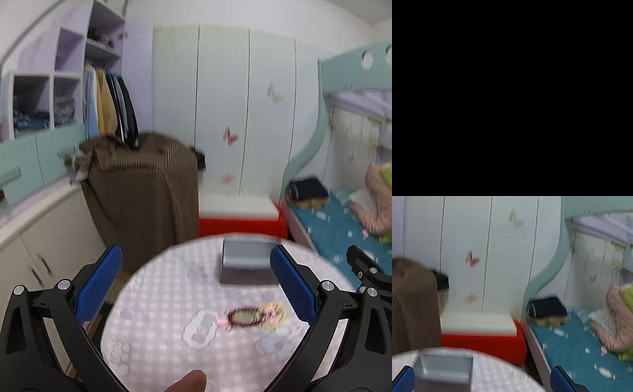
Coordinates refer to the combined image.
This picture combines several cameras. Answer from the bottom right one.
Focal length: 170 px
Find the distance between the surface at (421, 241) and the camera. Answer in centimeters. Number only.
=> 123.9
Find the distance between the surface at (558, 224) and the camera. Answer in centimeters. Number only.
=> 141.5
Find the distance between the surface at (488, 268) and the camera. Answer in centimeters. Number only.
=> 143.4
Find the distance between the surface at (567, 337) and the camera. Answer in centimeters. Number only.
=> 121.9
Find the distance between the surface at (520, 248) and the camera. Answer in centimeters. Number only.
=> 142.8
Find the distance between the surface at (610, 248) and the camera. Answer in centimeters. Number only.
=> 155.7
